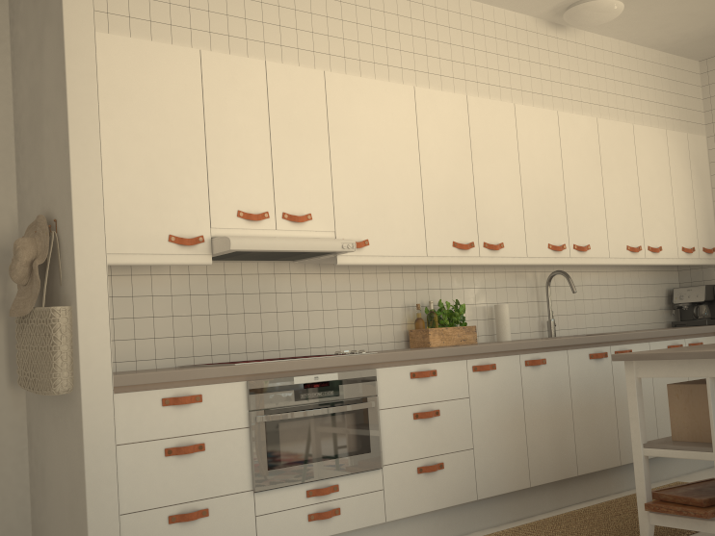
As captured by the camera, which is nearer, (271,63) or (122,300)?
(122,300)

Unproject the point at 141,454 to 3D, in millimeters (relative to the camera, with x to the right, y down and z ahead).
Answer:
(-807, 698, 3150)

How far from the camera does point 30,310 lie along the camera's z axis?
10.3 ft

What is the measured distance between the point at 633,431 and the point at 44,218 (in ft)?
8.41

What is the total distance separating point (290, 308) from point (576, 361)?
168cm

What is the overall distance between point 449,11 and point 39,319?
2913 millimetres

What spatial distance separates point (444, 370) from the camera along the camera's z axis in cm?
418

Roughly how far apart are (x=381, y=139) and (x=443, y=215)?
21.9 inches

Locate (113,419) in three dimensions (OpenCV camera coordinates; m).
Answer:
(-0.88, 0.55, 3.04)

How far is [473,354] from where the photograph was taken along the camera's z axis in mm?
4337

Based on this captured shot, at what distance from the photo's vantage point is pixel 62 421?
313 cm

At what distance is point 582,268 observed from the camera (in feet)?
19.3

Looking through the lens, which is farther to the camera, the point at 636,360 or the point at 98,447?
the point at 636,360

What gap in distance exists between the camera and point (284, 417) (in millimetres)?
3533

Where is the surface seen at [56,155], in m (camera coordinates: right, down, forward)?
(-1.12, -0.42, 3.16)

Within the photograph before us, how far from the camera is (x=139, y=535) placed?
3.11m

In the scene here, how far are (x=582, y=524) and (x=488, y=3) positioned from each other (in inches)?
116

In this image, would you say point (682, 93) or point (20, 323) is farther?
point (682, 93)

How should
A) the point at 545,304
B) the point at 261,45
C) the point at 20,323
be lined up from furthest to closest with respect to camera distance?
the point at 545,304
the point at 261,45
the point at 20,323

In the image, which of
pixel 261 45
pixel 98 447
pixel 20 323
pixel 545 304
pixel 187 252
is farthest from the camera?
pixel 545 304

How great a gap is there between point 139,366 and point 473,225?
6.58 ft

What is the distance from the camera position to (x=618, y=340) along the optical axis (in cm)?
505

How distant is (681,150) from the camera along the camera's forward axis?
20.4 feet
